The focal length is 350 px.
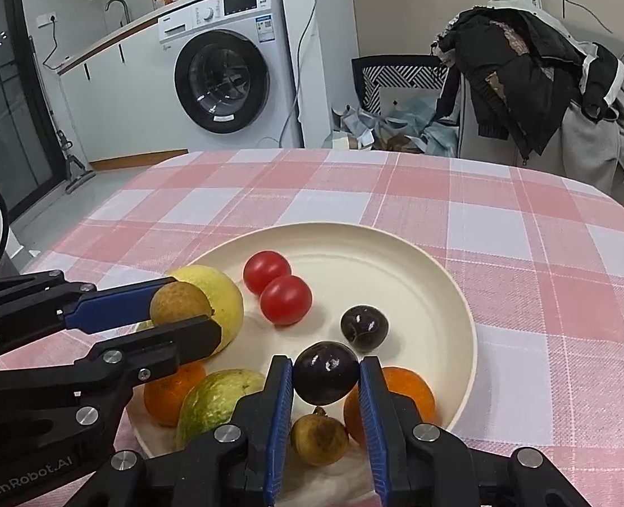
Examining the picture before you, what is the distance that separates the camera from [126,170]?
2.251 meters

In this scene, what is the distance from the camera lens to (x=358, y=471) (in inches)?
5.32

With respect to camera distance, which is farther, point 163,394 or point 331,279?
point 331,279

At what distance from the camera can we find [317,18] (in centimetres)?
120.0

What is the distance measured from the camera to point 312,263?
256 mm

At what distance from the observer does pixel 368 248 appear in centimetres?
24.7

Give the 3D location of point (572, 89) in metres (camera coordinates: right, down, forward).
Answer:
(0.838, -0.567, 0.791)

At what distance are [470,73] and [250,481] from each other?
1.248 m

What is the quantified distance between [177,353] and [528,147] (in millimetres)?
1214

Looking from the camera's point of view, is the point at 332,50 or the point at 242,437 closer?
the point at 242,437

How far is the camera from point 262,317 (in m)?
0.225

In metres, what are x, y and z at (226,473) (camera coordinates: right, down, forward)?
(-0.020, 0.050, 0.065)

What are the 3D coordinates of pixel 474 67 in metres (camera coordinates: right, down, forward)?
(0.533, -0.636, 0.938)

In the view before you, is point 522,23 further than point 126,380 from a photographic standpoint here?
Yes

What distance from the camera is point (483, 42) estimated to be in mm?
881

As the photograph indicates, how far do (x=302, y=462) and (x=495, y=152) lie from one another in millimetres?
1251

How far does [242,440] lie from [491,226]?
281 mm

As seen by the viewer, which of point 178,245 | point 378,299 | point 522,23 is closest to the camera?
point 378,299

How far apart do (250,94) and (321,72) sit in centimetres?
32.0

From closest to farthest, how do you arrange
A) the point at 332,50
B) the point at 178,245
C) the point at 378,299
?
the point at 378,299, the point at 178,245, the point at 332,50

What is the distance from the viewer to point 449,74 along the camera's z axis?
1.438 metres

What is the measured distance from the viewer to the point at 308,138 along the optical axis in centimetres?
152.2

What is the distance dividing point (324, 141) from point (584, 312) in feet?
4.687
